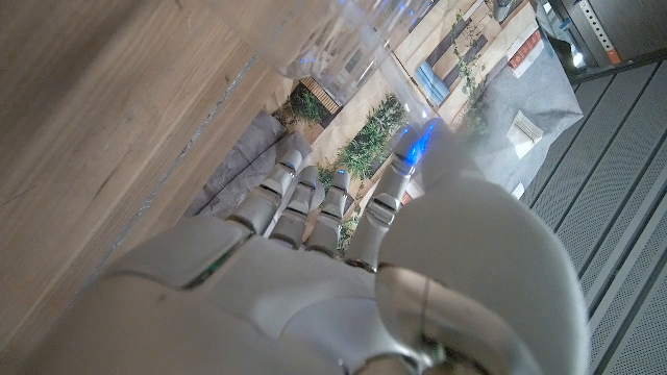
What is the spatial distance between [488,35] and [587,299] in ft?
3.94

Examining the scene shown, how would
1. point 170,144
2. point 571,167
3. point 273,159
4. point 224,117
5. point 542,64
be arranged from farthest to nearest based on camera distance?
point 571,167 > point 542,64 > point 273,159 > point 224,117 > point 170,144

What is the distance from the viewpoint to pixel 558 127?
2.714ft

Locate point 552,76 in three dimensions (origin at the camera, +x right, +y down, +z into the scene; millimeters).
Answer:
(762, -390, 820)

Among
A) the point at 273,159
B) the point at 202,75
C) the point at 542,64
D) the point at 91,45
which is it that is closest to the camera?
the point at 91,45

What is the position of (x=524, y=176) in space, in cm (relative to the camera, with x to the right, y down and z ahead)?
(65.2, -6.1, 80.7)

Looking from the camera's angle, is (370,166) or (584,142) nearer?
(370,166)

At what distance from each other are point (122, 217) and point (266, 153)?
363 mm

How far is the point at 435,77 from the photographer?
69.7cm

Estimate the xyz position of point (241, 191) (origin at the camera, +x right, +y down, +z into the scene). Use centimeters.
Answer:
(-25.8, -1.1, 61.8)

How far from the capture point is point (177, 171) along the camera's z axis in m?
0.37

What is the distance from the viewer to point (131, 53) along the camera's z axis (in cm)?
15.9

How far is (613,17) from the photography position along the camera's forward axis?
4.693 ft

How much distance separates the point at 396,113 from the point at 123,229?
2.147 ft

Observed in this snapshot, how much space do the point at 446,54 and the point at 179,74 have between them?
743 mm

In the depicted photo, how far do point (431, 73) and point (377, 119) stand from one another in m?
0.21

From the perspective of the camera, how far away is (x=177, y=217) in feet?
1.82

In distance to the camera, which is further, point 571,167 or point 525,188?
point 571,167

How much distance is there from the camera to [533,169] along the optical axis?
0.81m

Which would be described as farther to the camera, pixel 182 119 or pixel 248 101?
pixel 248 101

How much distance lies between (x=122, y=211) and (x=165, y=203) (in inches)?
4.96

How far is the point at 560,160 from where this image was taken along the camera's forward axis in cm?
156.2

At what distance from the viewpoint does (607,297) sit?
1039mm
